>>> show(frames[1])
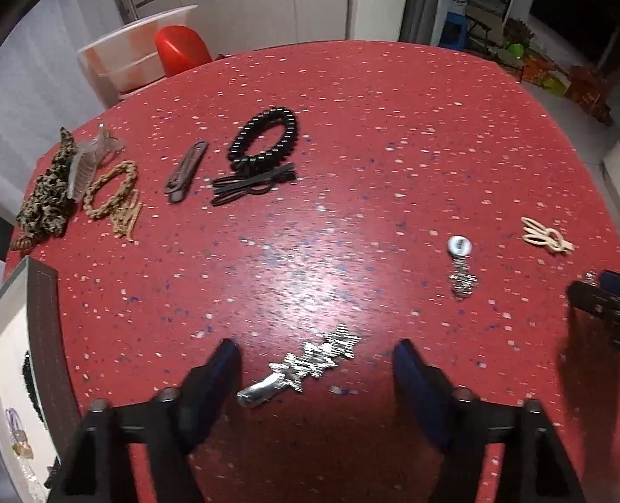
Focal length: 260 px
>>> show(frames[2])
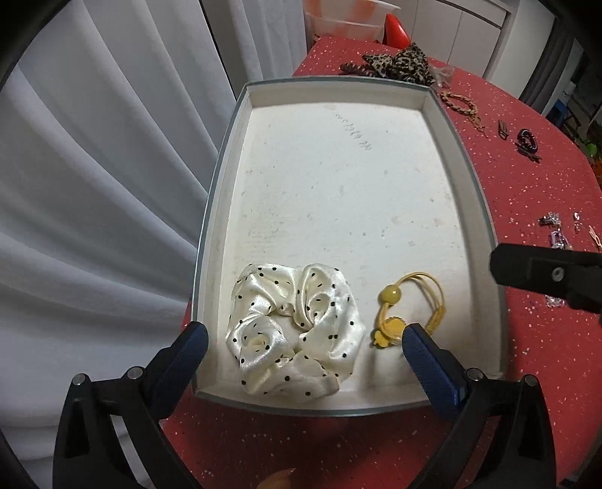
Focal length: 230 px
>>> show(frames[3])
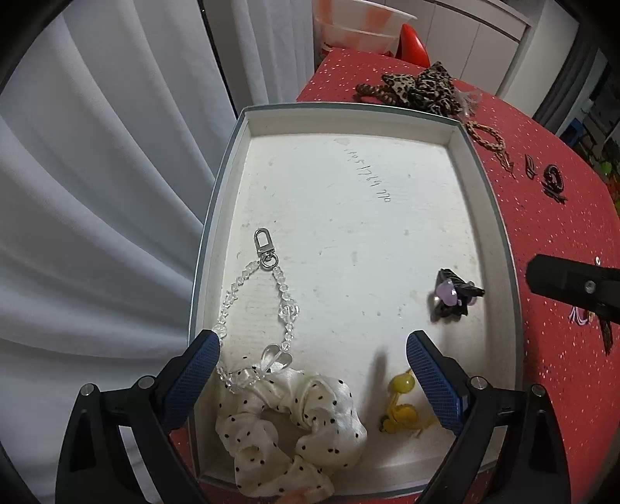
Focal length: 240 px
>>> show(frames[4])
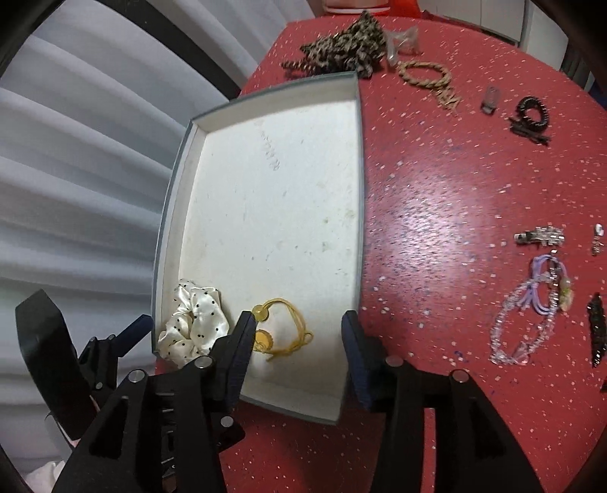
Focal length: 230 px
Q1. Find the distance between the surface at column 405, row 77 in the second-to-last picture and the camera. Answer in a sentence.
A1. The depth is 20.6 cm.

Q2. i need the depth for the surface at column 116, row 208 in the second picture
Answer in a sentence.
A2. It's 21.1 cm away.

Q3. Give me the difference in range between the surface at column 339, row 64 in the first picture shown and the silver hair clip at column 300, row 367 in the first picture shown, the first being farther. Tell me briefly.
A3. By about 11.5 cm.

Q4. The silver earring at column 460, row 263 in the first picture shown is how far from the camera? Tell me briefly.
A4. Around 13.2 cm.

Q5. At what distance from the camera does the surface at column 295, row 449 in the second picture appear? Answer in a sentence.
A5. It's roughly 12.9 cm from the lens.

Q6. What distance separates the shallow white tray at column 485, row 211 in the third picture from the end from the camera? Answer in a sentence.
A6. I'd estimate 13.9 cm.

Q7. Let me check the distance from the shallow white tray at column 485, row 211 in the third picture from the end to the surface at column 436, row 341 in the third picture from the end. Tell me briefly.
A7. Looks like 10.8 cm.

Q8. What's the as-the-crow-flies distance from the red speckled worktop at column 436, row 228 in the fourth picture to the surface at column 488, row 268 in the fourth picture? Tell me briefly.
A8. approx 5.4 cm

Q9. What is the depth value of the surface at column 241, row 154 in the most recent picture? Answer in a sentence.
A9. I'd say 22.9 cm.

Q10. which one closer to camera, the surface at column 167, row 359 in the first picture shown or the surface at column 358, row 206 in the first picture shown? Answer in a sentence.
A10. I'd say the surface at column 167, row 359 in the first picture shown.

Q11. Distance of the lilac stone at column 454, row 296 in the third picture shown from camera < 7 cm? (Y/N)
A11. N

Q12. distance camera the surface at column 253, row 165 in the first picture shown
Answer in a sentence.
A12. Its depth is about 15.5 cm.

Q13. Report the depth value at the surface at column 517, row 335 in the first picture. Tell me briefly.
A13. 11.6 cm or so.

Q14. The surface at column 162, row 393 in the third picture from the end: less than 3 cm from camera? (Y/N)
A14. N

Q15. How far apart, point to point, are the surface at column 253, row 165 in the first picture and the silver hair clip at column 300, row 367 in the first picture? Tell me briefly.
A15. roughly 12.0 cm

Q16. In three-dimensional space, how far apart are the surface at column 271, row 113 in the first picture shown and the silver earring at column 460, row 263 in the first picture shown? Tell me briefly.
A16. Around 16.1 cm, point to point.

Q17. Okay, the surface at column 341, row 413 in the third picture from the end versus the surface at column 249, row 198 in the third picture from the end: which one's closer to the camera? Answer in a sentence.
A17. The surface at column 341, row 413 in the third picture from the end is closer.

